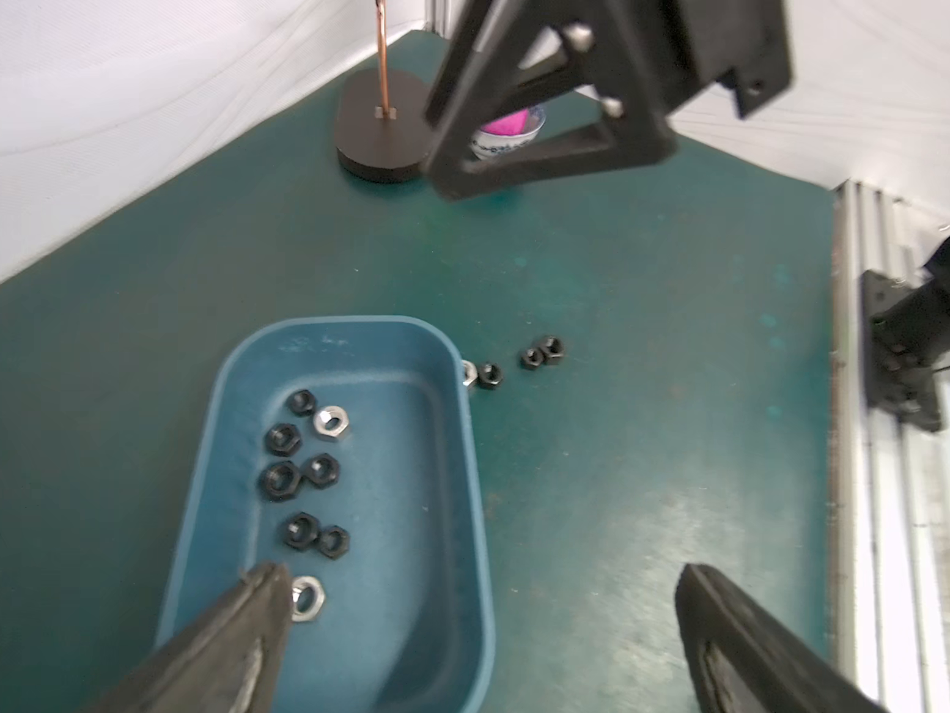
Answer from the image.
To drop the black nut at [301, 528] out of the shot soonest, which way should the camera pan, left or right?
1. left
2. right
2. right
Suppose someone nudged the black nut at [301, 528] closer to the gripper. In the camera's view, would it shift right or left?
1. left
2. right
2. right
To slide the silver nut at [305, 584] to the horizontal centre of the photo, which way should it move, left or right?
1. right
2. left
1. right
